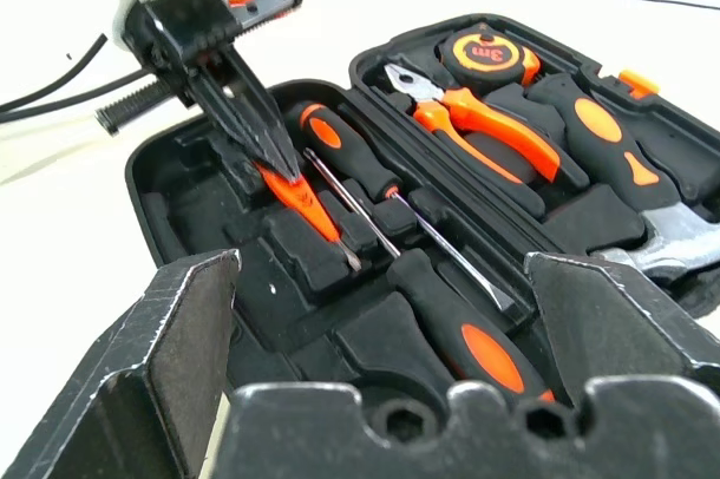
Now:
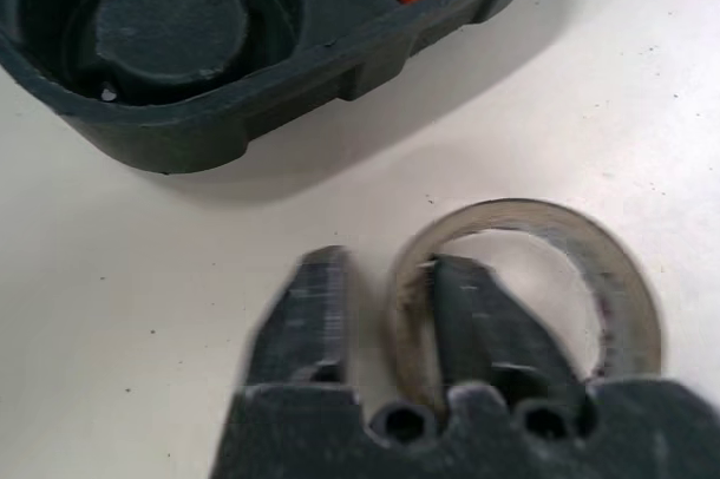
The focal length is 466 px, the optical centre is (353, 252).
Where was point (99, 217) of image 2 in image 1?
out of view
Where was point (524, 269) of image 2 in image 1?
out of view
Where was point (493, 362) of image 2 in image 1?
on the gripper
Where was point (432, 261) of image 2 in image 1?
out of view
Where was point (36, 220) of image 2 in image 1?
out of view
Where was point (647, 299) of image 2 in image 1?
out of view
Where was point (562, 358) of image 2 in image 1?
on the gripper
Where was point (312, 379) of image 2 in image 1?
on the gripper
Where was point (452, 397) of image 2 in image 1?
on the gripper
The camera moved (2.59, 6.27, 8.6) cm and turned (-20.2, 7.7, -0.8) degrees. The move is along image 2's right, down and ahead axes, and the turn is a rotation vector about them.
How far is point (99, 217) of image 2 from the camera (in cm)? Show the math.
Same point in image 1: out of view, so can't triangulate
Estimated depth ≈ 10.8 cm
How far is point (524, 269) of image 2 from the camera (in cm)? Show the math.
Same point in image 1: out of view, so can't triangulate
Estimated depth ≈ 11.5 cm
